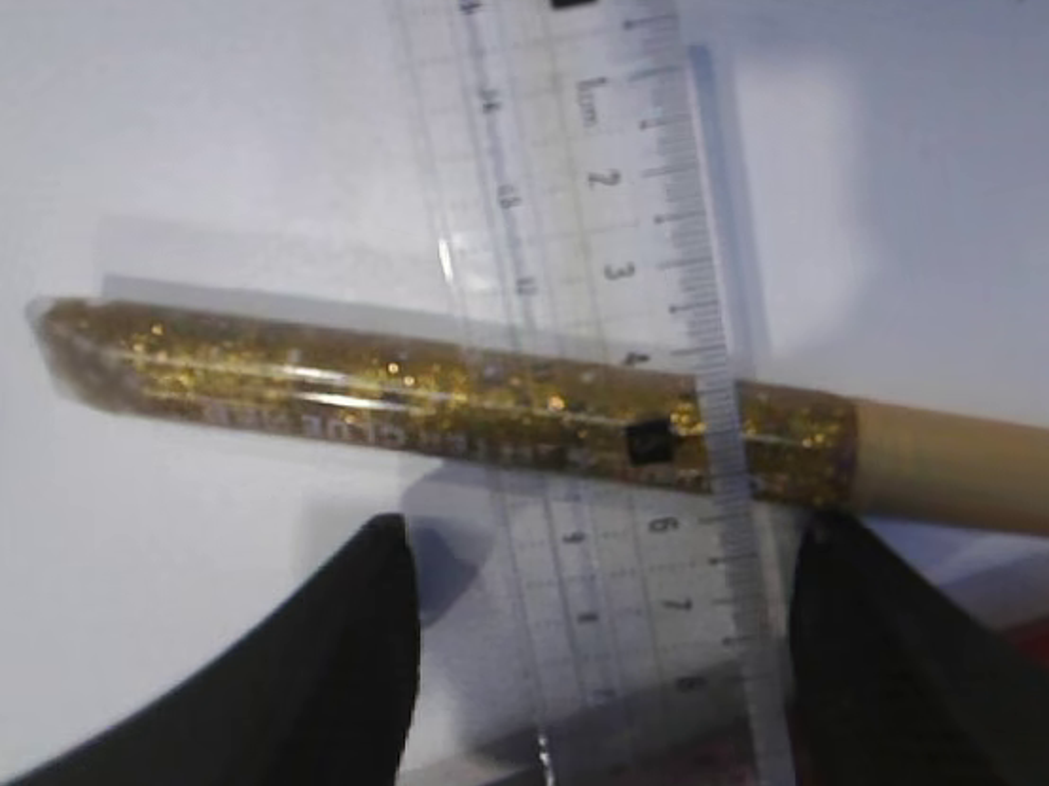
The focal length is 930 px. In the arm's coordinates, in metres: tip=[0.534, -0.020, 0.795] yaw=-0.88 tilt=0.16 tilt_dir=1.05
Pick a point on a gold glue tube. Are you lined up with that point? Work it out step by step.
Gold glue tube: pixel (506, 410)
Where the gripper would land: (601, 536)
Gap right in the image ≈ -0.011 m
Gap up in the image ≈ 0.020 m
Image right, in the arm's axes = (cos(yaw), sin(yaw)) = (cos(-0.88), sin(-0.88)) = (0.637, -0.771)
Image up, in the arm's axes = (-sin(yaw), cos(yaw)) = (0.771, 0.637)
Move = gap right × image right + gap up × image up = -0.011 × (0.637, -0.771) + 0.020 × (0.771, 0.637) = (0.008, 0.021) m
Goal = tip + move = (0.534, -0.020) + (0.008, 0.021) = (0.542, 0.001) m
Length of the move = √(0.008² + 0.021²) = 0.022 m
Lined up (within 0.02 m)? 0.022 ≥ 0.02, so no
